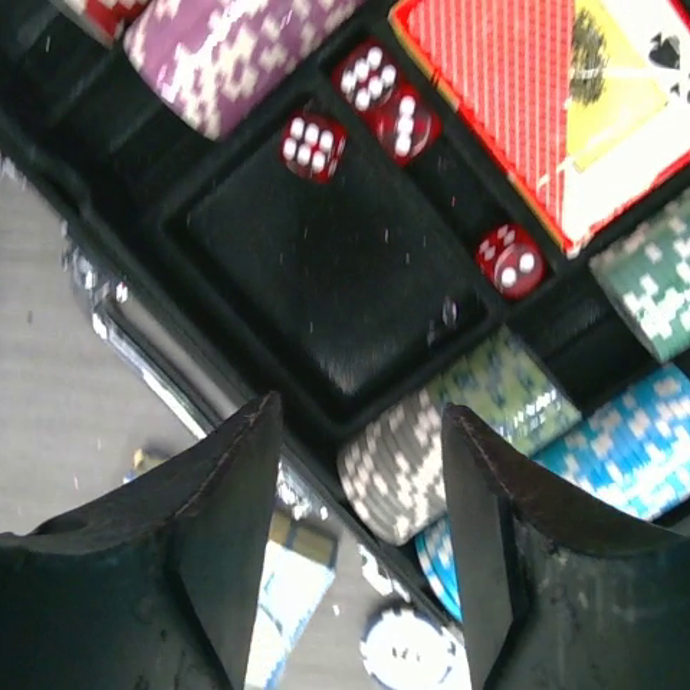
Is the gripper to the left of the red card deck at column 569, row 95 in the image?
yes
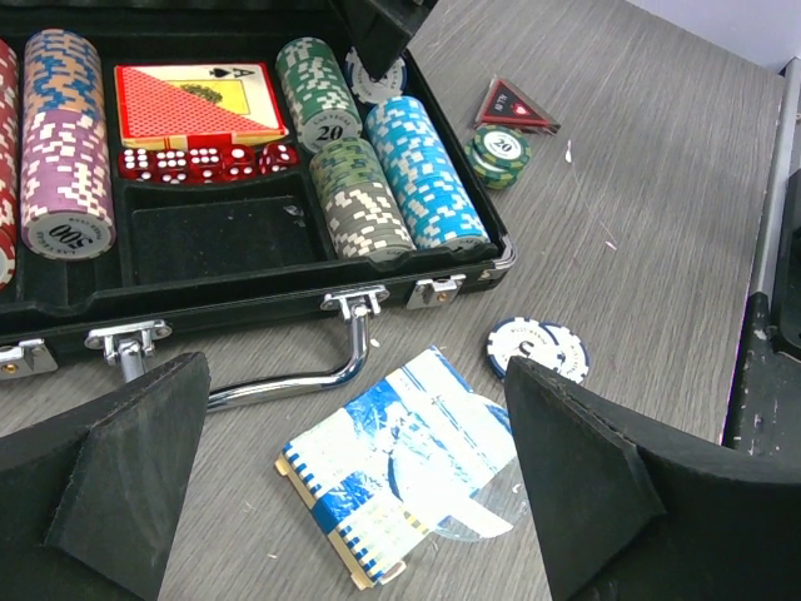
Is the gripper to the left of the dice at column 204, row 164 in the image?
no
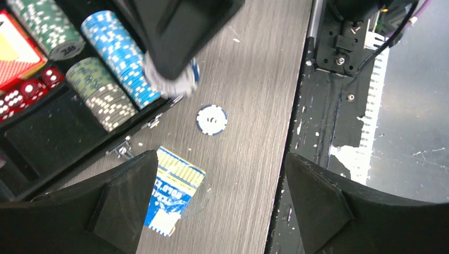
Is the gripper to the left of the red card deck at column 12, row 53 in the image?
no
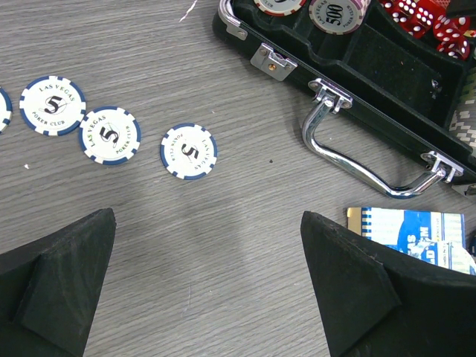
Is the gripper to the left of the blue card deck at column 411, row 231 in the image?
yes
